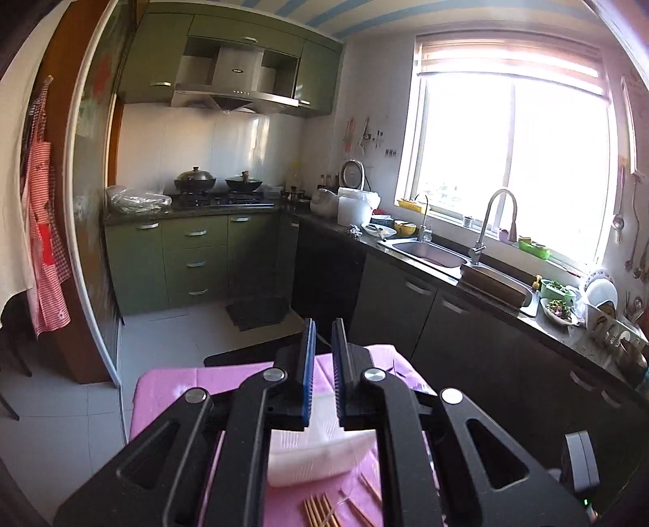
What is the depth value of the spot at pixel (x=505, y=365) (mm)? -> Somewhere near 661mm.
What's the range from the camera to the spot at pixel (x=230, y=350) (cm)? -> Its depth is about 144cm.
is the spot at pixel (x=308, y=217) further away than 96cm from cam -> Yes.
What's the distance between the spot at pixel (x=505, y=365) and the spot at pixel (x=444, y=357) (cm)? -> Best guess: 27cm.
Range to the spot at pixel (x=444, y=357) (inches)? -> Maybe 34in.
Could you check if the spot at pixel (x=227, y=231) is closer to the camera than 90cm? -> No.
